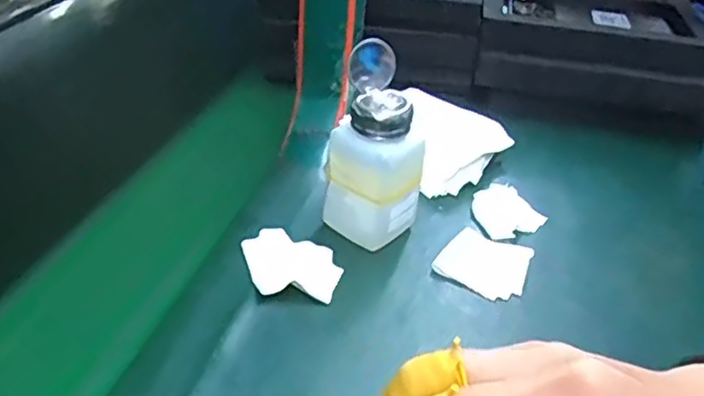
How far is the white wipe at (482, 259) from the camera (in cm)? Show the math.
Opposite edges: (434, 258), (523, 288)
Real span ≈ 6.5 cm
Span in the image = √((523 - 434)² + (288 - 258)²) = 94 px
Focal length ≈ 640 px
Distance = focal length × real span / span in the image = 640 × 6.5 / 94 = 44.3 cm
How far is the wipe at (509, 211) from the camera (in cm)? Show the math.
Opposite edges: (483, 189), (532, 233)
Real span ≈ 5.1 cm
Span in the image = √((532 - 483)² + (233 - 189)²) = 66 px
Distance = focal length × real span / span in the image = 640 × 5.1 / 66 = 49.5 cm
